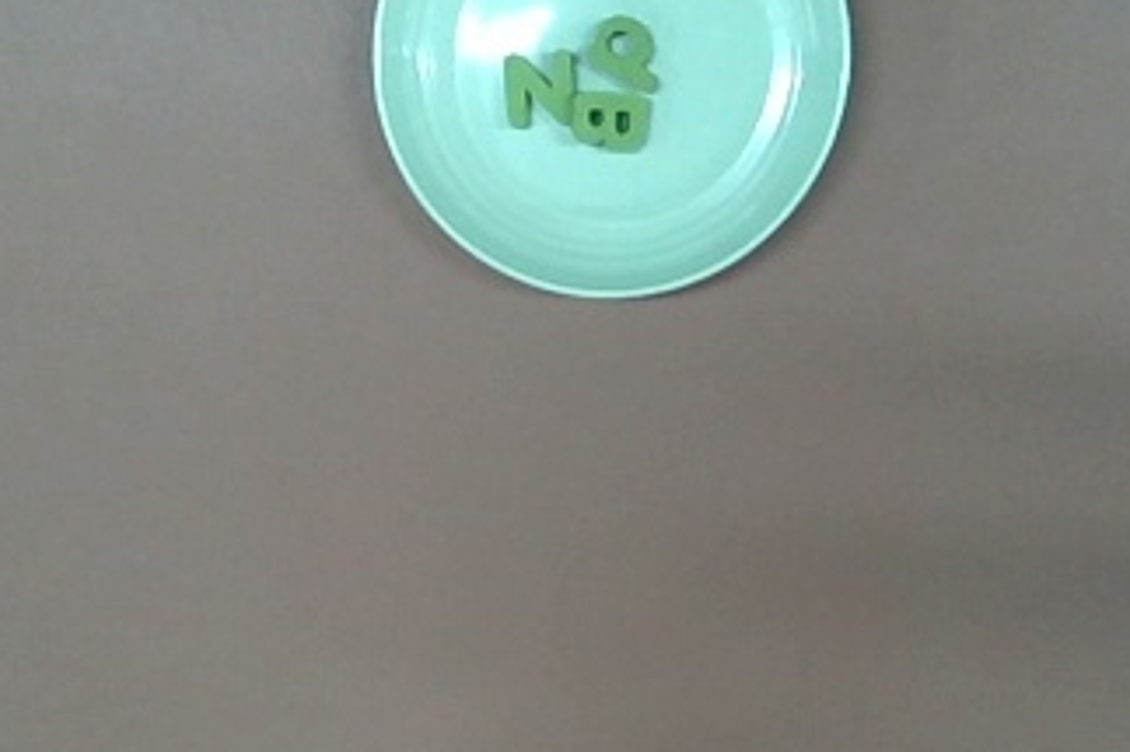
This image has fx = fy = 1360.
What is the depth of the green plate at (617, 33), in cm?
57.3
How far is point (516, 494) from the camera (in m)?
0.632
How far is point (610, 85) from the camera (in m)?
0.585
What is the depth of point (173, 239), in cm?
61.8
